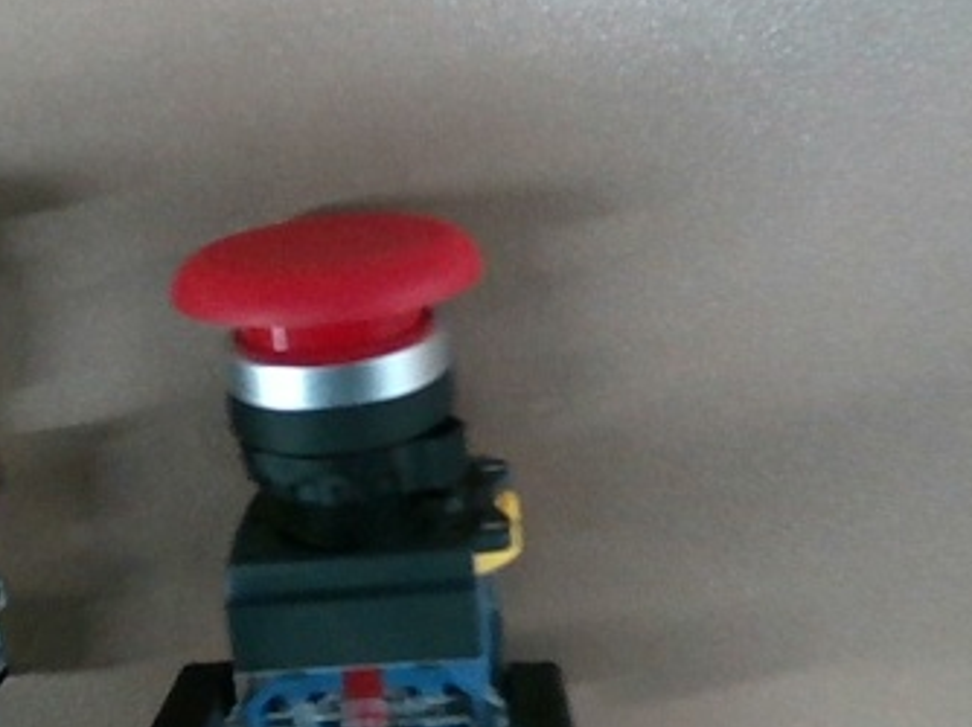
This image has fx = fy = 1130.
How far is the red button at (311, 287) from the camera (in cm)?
14.1
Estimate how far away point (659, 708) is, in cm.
18.0
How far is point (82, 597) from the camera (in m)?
0.179
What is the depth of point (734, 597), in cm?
17.5
